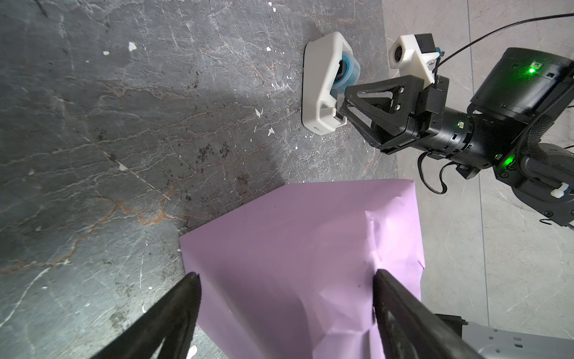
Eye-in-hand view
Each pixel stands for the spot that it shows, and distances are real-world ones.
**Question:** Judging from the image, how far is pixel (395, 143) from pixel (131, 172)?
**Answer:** 0.276 meters

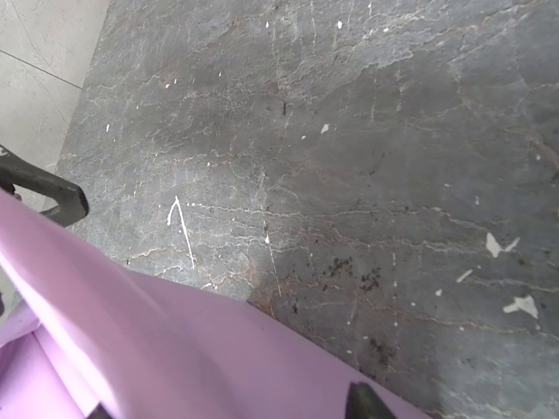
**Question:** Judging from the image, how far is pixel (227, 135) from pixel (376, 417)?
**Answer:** 0.244 meters

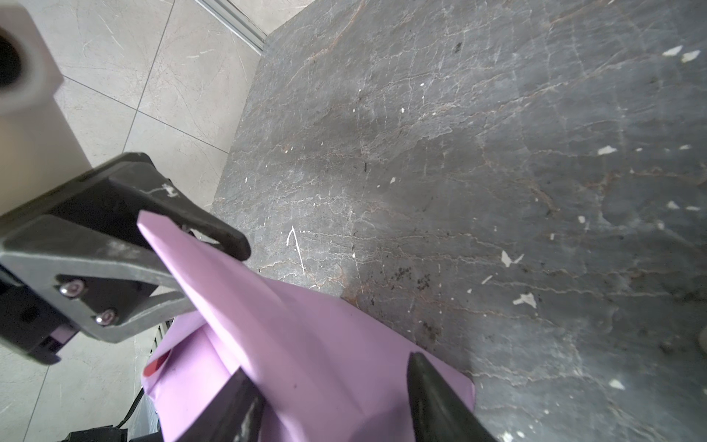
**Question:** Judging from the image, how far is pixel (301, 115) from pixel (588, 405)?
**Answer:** 0.399 meters

